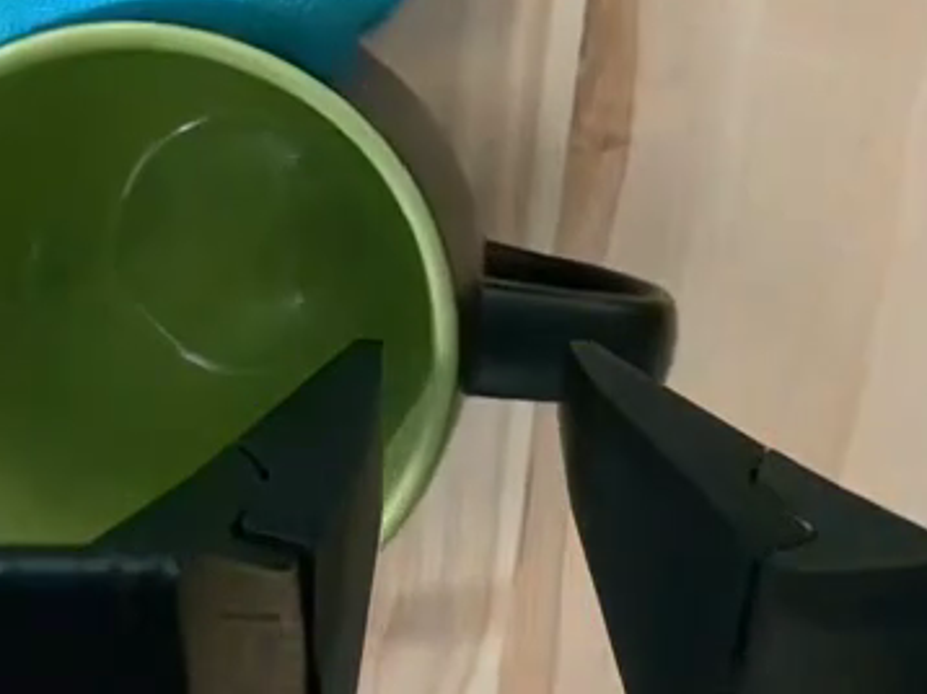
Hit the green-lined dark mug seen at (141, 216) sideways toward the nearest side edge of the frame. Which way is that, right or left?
Left
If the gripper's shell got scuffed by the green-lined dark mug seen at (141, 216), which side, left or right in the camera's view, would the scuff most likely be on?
Left
